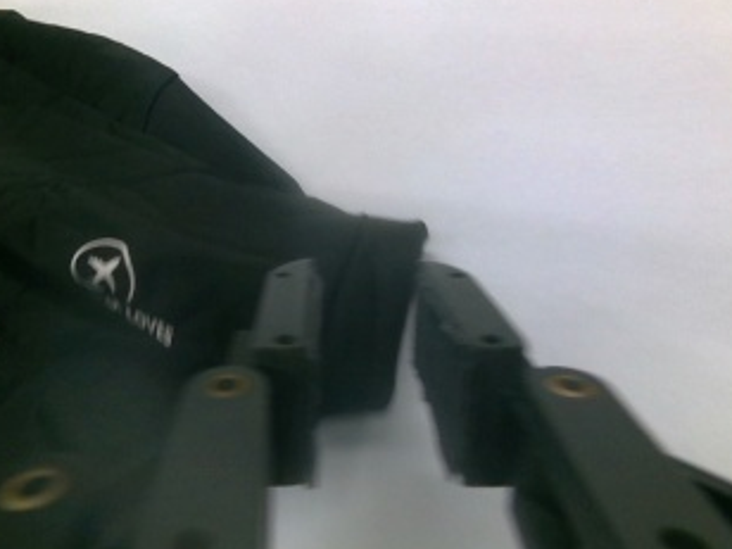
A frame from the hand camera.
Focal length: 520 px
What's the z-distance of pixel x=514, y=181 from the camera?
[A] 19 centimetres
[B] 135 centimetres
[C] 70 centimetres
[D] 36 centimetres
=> A
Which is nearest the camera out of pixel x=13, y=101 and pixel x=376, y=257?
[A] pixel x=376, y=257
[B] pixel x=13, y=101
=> A
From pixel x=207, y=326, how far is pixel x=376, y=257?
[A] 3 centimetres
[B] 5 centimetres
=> B
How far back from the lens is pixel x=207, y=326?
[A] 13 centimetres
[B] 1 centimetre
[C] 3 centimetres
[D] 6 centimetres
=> A
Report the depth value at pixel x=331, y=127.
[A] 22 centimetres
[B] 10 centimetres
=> A
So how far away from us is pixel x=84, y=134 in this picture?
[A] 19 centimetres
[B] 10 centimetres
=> A
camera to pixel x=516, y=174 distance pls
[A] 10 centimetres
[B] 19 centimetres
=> B
